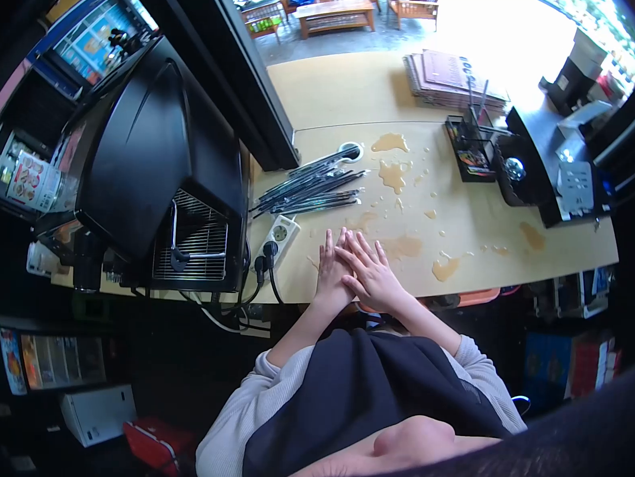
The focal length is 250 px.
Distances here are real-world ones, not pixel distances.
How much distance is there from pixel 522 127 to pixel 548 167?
142 mm

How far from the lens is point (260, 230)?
0.61 metres

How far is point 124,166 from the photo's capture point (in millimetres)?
218

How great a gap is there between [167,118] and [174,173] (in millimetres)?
85

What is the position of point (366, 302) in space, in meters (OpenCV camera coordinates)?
(0.088, 0.115, 0.426)

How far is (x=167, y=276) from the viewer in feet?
1.75

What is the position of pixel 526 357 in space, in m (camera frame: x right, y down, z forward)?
(1.382, 0.772, 1.040)

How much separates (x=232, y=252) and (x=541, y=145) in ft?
2.87

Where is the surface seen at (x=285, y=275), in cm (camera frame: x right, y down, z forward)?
(-7.6, 8.7, 57.8)

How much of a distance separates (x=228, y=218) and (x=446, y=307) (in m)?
0.92

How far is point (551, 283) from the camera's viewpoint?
93.7cm

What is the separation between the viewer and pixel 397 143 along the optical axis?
609 millimetres

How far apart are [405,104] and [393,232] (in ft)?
1.38

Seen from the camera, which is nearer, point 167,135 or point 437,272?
point 167,135

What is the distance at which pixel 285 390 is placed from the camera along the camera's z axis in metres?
0.24

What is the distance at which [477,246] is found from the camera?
50.9cm

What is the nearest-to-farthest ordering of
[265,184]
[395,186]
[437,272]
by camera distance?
[437,272], [395,186], [265,184]

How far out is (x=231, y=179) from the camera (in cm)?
49.2

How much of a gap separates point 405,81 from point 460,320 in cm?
138.6

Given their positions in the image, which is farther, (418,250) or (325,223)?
(325,223)

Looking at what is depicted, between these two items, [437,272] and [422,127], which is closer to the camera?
[437,272]

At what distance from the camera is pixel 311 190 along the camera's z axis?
1.956 ft

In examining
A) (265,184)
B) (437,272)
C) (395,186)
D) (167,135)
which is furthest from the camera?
(265,184)
